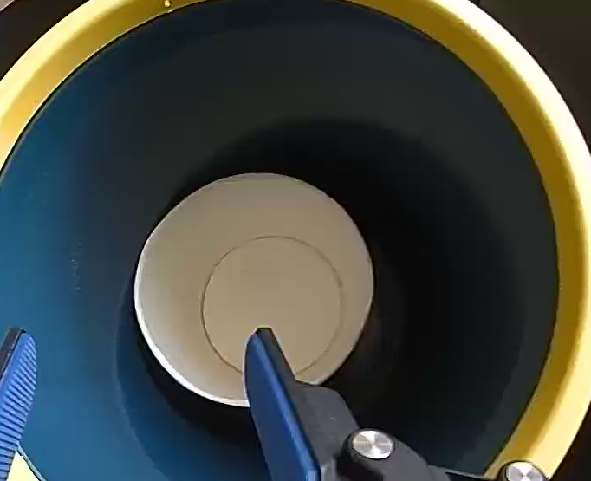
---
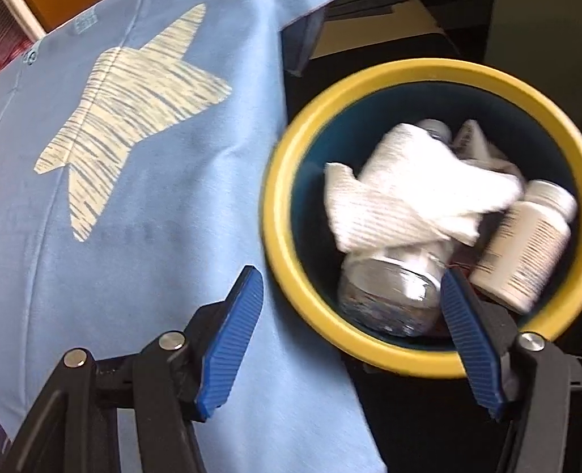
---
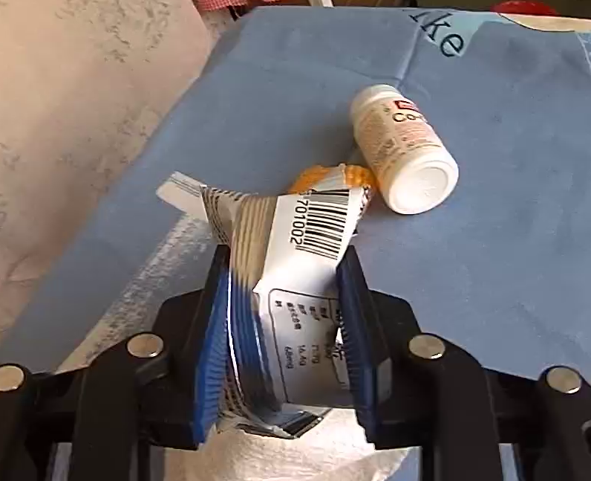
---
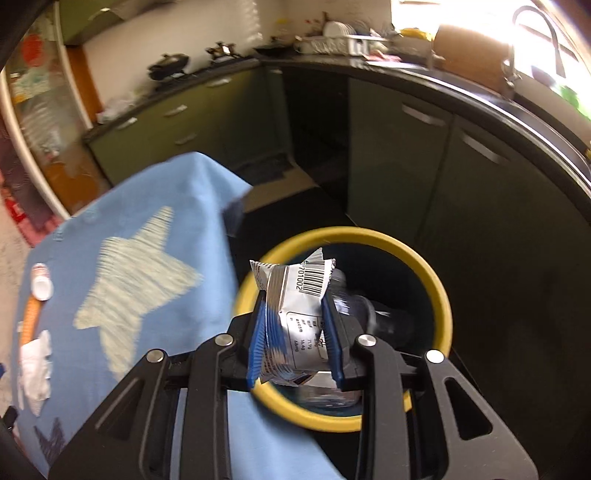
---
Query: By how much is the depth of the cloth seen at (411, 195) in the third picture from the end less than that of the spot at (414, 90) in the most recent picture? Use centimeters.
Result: 20.0
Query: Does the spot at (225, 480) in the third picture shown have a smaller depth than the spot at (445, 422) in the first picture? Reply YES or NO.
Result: YES
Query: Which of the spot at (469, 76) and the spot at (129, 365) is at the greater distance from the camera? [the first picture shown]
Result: spot at (129, 365)
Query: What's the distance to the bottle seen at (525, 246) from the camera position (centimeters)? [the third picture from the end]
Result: 17.8
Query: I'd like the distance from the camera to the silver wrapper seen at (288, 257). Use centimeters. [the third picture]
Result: 11.3
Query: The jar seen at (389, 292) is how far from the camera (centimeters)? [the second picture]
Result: 19.7
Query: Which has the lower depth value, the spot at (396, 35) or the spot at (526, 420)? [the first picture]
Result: spot at (526, 420)
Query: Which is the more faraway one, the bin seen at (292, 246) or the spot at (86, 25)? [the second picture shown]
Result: spot at (86, 25)
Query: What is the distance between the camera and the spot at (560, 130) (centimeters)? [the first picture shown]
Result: 15.4
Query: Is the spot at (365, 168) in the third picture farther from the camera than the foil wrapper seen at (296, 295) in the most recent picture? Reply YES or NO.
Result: YES
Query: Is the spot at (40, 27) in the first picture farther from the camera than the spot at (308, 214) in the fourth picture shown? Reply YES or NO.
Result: NO
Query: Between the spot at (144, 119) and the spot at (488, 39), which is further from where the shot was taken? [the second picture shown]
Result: spot at (488, 39)
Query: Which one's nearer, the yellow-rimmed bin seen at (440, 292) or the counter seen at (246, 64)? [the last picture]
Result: yellow-rimmed bin
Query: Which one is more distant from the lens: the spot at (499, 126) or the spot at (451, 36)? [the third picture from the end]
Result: spot at (451, 36)
